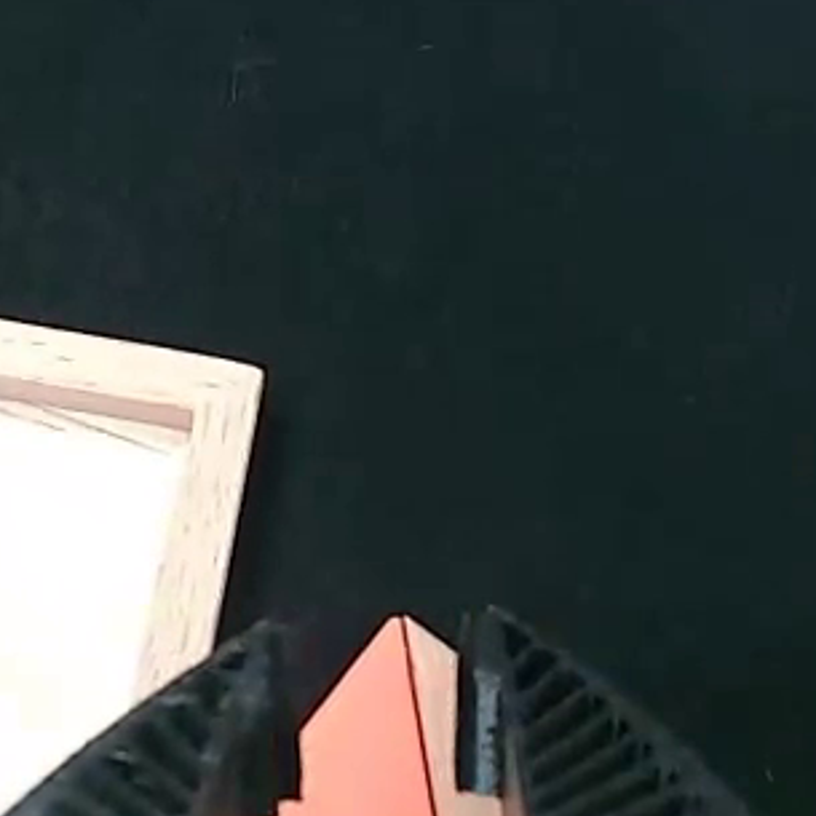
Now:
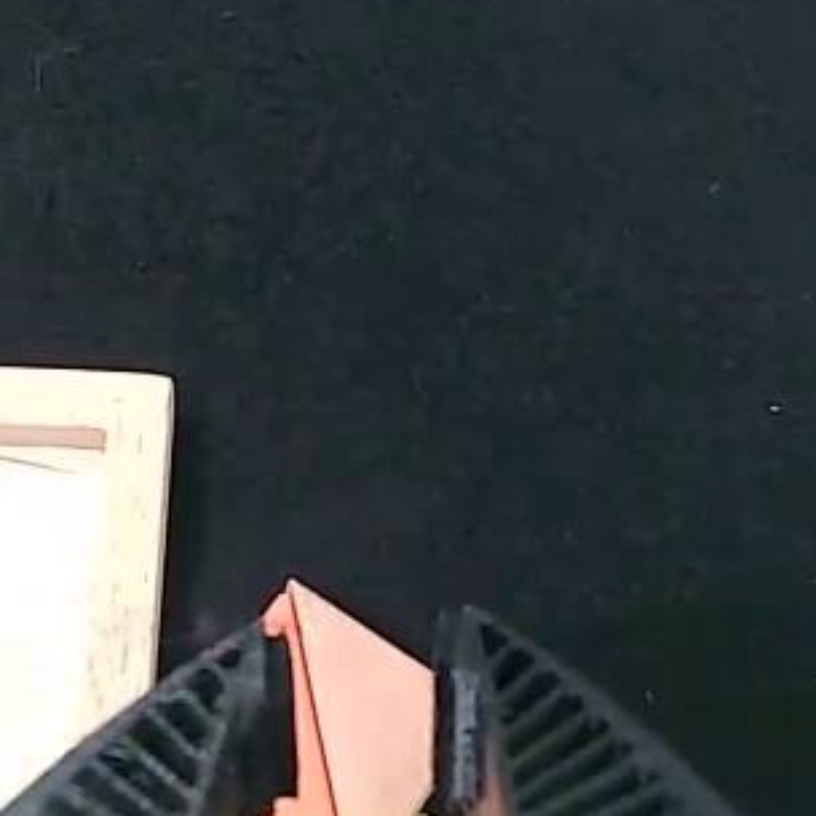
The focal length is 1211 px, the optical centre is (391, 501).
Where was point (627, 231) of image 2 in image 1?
[787, 309]
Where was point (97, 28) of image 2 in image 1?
[294, 45]
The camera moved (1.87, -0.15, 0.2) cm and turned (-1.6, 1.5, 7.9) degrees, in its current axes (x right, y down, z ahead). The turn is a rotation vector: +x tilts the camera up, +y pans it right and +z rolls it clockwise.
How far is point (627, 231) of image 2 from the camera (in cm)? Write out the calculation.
Same point in image 1: (787, 309)
Lens distortion: small
Corrected for the turn = (787, 309) rotated by (1.6, -1.5, -7.9) degrees = (722, 225)
Shift in x = 722 - 627 = 95 px
Pixels from centre = 722 - 391 = 331 px
Depth = (focal length · move right - pixels from centre · move ahead) / shift = (1211 · 1.87 - 331 · 0.2) / 95 = (2264.57 - 66.2) / 95 = 2198.37 / 95 = 23.1 cm
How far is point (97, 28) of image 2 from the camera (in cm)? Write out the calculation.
Same point in image 1: (294, 45)
Lens distortion: small
Corrected for the turn = (294, 45) rotated by (1.6, -1.5, -7.9) degrees = (196, 25)
Shift in x = 196 - 97 = 99 px
Pixels from centre = 196 - 391 = -195 px
Depth = (focal length · move right - pixels from centre · move ahead) / shift = (1211 · 1.87 - (-195) · 0.2) / 99 = (2264.57 - (-39)) / 99 = 2303.57 / 99 = 23.3 cm
